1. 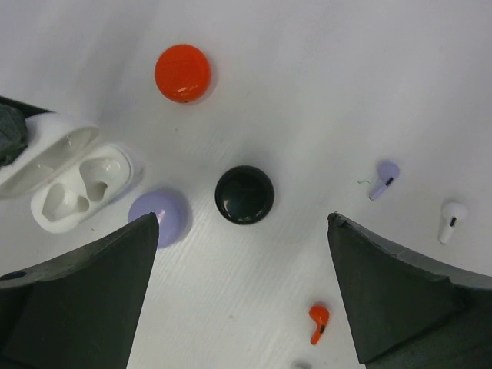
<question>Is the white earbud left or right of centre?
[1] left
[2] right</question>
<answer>[2]</answer>
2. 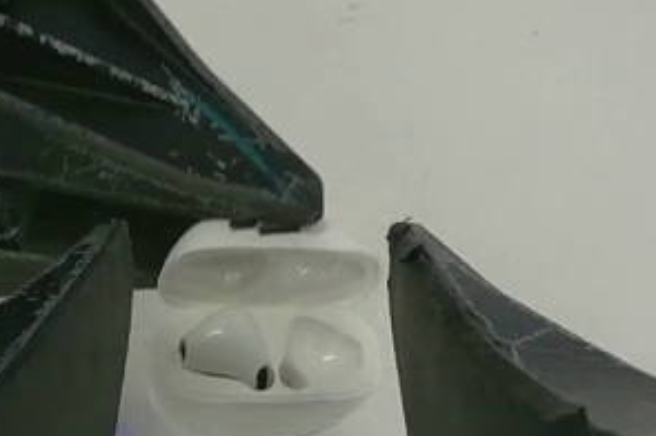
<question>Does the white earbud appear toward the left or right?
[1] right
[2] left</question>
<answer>[2]</answer>
